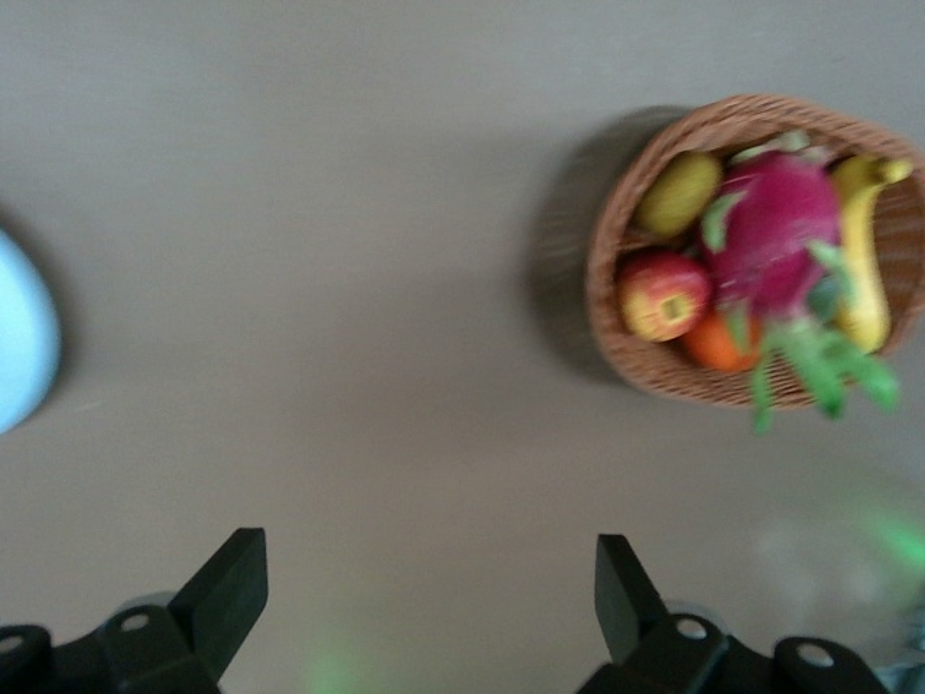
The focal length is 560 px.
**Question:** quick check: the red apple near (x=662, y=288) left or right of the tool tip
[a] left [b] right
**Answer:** b

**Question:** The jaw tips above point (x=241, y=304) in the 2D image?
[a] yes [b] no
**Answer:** b

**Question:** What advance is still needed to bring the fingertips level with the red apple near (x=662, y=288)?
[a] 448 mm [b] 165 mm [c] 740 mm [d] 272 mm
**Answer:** d

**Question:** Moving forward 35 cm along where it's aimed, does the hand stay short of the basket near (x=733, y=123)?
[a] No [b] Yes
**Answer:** a

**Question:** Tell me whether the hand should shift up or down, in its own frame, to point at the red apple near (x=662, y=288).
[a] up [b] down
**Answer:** a

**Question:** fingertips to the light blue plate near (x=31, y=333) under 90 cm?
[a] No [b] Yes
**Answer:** b

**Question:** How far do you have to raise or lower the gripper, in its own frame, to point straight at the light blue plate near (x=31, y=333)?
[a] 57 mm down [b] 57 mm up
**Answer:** b

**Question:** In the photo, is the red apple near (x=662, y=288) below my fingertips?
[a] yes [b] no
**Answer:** b

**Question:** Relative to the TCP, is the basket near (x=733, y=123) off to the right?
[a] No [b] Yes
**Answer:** b

